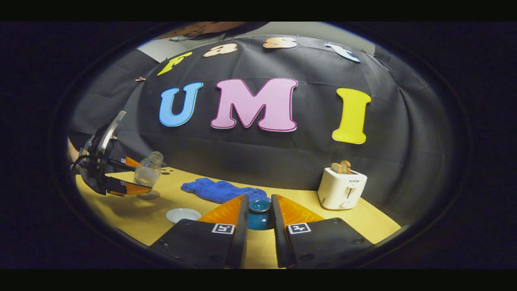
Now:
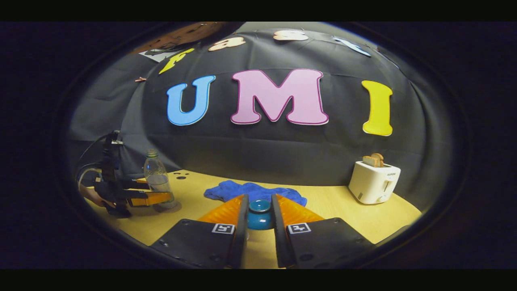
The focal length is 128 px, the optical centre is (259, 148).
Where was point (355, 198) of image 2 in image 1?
[320, 203]
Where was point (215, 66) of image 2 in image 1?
[205, 73]
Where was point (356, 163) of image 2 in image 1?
[325, 169]
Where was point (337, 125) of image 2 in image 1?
[306, 132]
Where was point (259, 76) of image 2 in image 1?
[239, 85]
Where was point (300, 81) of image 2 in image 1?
[274, 90]
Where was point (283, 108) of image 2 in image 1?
[256, 115]
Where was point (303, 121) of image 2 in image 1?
[272, 128]
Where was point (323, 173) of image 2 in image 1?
[292, 177]
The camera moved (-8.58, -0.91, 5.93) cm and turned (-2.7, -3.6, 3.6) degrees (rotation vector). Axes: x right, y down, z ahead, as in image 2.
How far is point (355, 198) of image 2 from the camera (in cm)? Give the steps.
Match in image 1: (320, 203)
Lens distortion: too large to triangulate
Depth by eye ~ 35.8 cm
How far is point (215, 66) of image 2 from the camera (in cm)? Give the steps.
Match in image 1: (205, 73)
Lens distortion: too large to triangulate
Depth by eye ~ 52.4 cm
